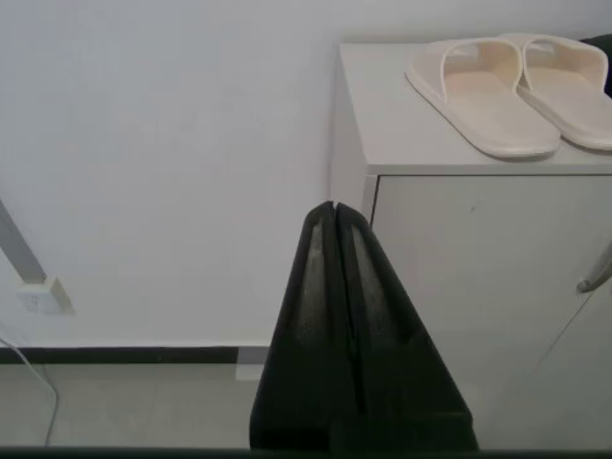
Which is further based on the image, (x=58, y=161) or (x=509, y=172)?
(x=58, y=161)

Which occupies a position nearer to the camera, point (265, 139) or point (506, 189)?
point (506, 189)

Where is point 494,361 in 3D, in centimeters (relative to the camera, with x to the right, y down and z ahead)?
(24.1, 17.0, 53.7)

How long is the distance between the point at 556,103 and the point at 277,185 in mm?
422

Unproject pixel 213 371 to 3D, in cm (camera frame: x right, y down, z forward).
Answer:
(-23.1, 35.0, 101.7)

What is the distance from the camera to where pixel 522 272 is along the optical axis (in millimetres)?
422

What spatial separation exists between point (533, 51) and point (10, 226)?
0.828 meters

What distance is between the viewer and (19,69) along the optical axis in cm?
55.9

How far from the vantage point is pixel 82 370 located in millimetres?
1002

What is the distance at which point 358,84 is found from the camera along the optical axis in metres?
0.440

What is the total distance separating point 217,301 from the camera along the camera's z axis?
34.92 inches

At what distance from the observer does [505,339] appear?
50.3 cm

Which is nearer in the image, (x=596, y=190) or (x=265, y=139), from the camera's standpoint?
(x=596, y=190)

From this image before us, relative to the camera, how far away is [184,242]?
0.774 m

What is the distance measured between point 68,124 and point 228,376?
672 mm

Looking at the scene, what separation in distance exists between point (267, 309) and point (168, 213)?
12.34 inches

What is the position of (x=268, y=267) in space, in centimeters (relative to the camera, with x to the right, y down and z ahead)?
(-7.7, 7.4, 82.3)

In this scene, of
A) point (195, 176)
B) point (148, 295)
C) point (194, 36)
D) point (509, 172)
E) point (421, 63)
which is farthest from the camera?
point (148, 295)

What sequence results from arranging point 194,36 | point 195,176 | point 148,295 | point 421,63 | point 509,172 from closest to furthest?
1. point 509,172
2. point 421,63
3. point 194,36
4. point 195,176
5. point 148,295

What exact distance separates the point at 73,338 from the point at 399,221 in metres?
0.904

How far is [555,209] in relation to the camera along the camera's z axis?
1.208 ft

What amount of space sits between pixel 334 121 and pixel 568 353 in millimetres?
433

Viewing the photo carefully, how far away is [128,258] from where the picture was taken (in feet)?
2.603
